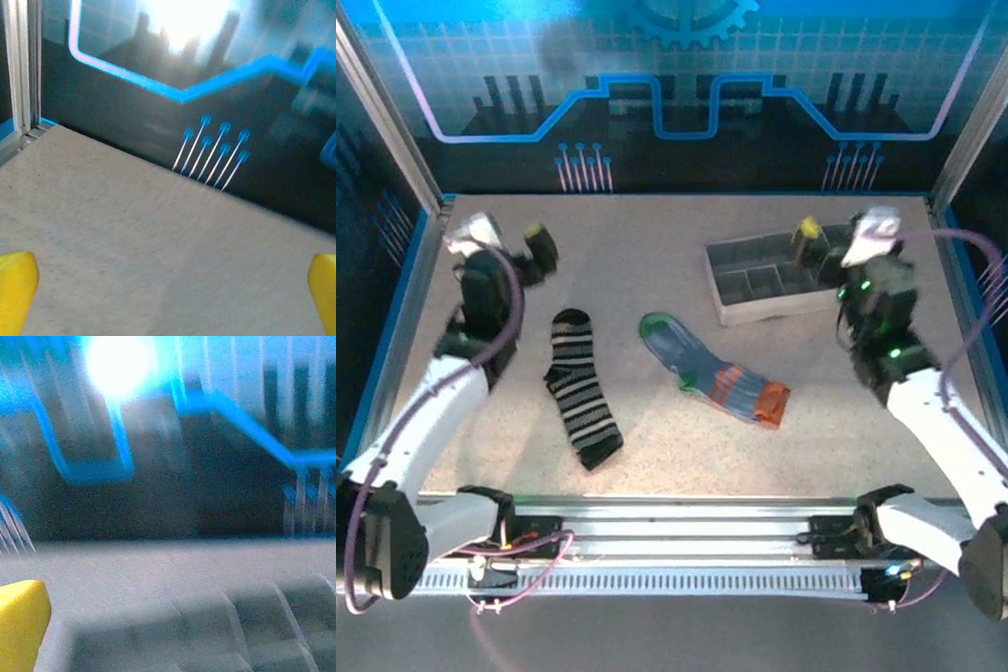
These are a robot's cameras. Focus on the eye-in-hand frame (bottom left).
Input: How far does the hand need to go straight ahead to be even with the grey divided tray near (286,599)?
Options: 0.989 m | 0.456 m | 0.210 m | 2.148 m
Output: 0.210 m
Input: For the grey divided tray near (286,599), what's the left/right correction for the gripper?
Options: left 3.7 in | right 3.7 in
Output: right 3.7 in
